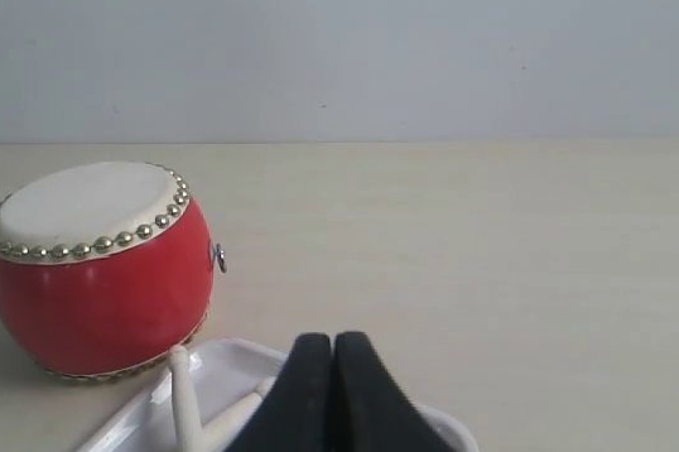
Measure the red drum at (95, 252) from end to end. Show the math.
True size ≈ 14.2 cm
Edges: (56, 173), (150, 363)
Size in the image = √((150 − 56)² + (363 − 173)²) = 212 px
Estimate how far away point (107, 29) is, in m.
0.69
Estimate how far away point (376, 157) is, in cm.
67.6
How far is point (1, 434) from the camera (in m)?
0.37
